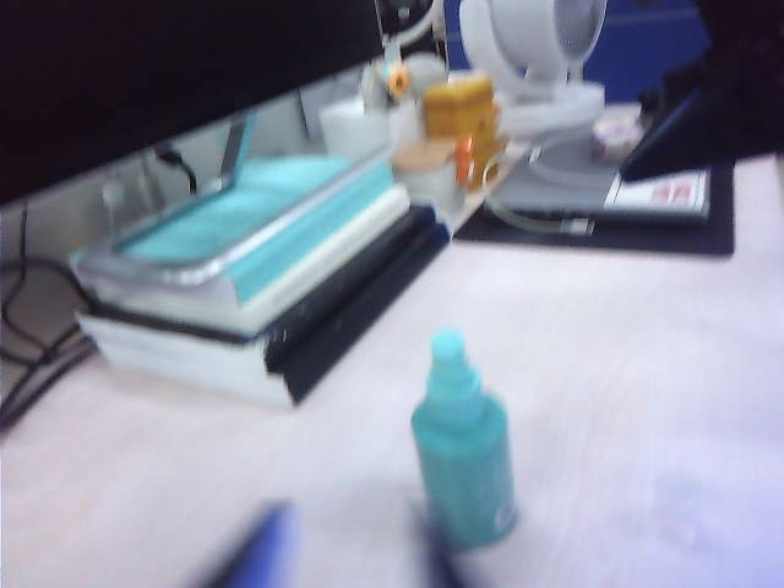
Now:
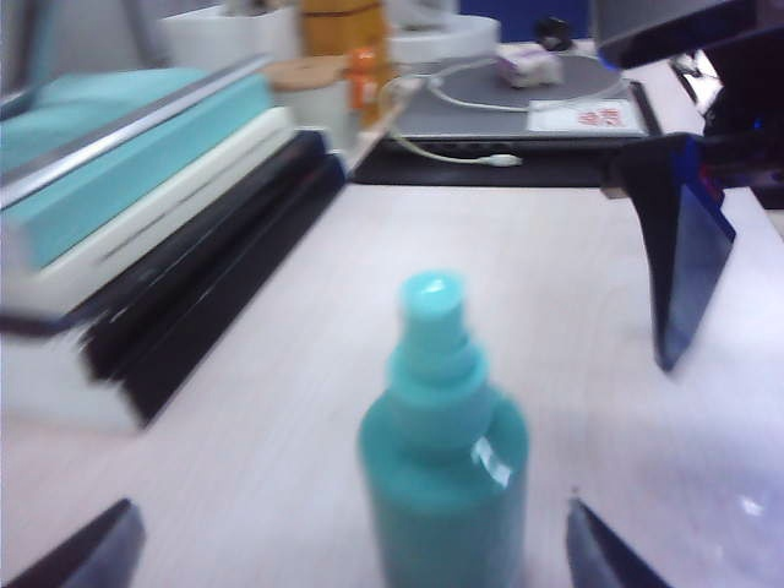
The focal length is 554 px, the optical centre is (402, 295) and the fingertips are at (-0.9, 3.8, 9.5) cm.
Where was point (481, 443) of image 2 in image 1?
[477, 424]
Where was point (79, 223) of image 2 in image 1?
[266, 277]
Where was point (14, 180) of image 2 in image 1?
[230, 250]
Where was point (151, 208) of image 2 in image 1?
[309, 266]
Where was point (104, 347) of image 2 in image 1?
[275, 355]
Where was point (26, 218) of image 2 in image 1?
[238, 275]
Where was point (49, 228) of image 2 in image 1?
[250, 280]
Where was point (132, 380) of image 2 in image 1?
[289, 376]
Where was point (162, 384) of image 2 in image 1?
[307, 380]
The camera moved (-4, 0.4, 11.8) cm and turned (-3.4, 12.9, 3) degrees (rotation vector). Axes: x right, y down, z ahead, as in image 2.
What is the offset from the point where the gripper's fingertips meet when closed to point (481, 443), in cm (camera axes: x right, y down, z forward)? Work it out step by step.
In image 1: (477, 424)
Lens distortion: small
With the camera's turn undone = (477, 424) rotated by (3.4, -12.9, -3) degrees = (357, 388)
Parallax in x = 357 − 481 = -124 px
Pixels from centre = 357 − 402 = -45 px
Depth = (focal length × move right − pixels from centre × move ahead) ÷ parallax = (554 × (-4) − (-45) × 11.8) ÷ (-124) = (-2216 − (-531)) ÷ (-124) = -1685 ÷ (-124) = 13.6 cm
Right of the camera = (x − centre x) × depth ÷ focal length = (481 − 402) × 13.6 ÷ 554 = 1.9 cm
Down from the camera = (y − centre y) × depth ÷ focal length = (443 − 295) × 13.6 ÷ 554 = 3.6 cm
Offset = (right, down, depth) − fingertips = (1.9, 3.6, 13.6) − (-0.9, 3.8, 9.5) = (2.8, -0.2, 4.1) cm
Between the fingers? no
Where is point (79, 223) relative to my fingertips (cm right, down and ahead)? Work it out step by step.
In image 1: (266, 277)
Lens distortion: small
With the camera's turn undone = (266, 277) rotated by (3.4, -12.9, -3) degrees = (121, 252)
Parallax in x = 121 − 79 = 42 px
Pixels from centre = 121 − 402 = -281 px
Depth = (focal length × move right − pixels from centre × move ahead) ÷ parallax = (554 × (-4) − (-281) × 11.8) ÷ 42 = (-2216 − (-3315.8)) ÷ 42 = 1099.8 ÷ 42 = 26.2 cm
Right of the camera ≈ -15.1 cm
Down from the camera ≈ -3.4 cm
Offset = (right, down, depth) − fingertips = (-15.1, -3.4, 26.2) − (-0.9, 3.8, 9.5) = (-14.2, -7.2, 16.7) cm
Between the fingers? no
